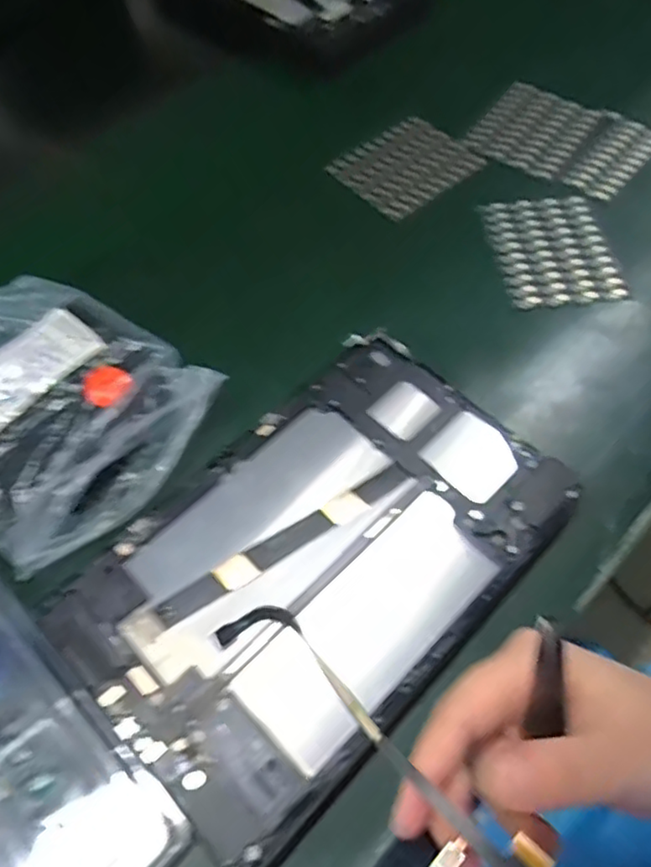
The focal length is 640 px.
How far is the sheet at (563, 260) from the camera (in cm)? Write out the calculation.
Edge pixels: (478, 208), (629, 298)
Actual span: about 12.3 cm
Apparent span = sqrt((629 - 478)^2 + (298 - 208)^2) = 176 px
Depth = focal length * actual span / apparent span = 640 * 12.3 / 176 = 44.7 cm
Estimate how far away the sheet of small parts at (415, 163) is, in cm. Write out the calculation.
Edge pixels: (325, 171), (485, 161)
Actual span: about 12.2 cm
Apparent span = sqrt((485 - 325)^2 + (171 - 161)^2) = 160 px
Depth = focal length * actual span / apparent span = 640 * 12.2 / 160 = 48.8 cm
